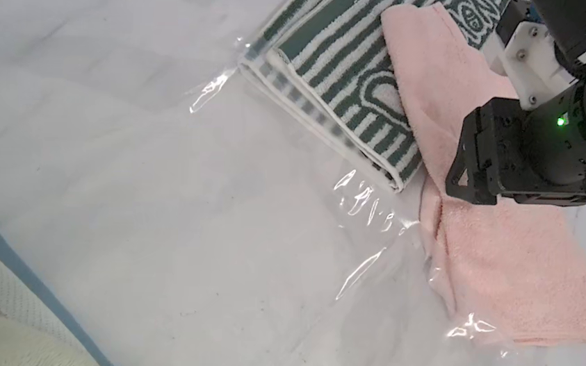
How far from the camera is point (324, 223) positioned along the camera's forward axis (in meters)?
0.388

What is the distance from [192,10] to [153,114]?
105 millimetres

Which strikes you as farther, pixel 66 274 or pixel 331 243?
pixel 331 243

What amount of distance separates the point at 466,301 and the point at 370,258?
3.98 inches

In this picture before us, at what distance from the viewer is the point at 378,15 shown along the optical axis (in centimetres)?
49.1

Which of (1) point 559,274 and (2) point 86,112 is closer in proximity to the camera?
(2) point 86,112

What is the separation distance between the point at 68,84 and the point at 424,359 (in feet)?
1.102

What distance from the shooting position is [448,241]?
0.420m

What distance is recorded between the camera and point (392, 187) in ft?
1.389

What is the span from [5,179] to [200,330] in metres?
0.153

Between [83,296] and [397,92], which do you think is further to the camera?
[397,92]

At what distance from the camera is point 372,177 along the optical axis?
0.421 metres

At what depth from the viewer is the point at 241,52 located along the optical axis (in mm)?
426

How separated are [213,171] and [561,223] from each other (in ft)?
1.231

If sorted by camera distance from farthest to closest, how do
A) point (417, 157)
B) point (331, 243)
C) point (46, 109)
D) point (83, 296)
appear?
point (417, 157) → point (331, 243) → point (46, 109) → point (83, 296)

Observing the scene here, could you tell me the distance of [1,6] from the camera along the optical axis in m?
0.363

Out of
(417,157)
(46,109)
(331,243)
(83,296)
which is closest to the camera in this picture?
(83,296)

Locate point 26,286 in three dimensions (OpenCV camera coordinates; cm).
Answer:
(-15.3, 5.8, 27.8)

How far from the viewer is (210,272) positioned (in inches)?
13.25

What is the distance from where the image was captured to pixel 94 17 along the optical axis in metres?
0.387

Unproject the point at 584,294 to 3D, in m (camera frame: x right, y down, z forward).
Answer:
(0.311, 0.112, 0.464)

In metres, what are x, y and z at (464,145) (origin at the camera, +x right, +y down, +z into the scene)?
(0.132, -0.025, 0.352)

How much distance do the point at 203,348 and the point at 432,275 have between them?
0.210 metres
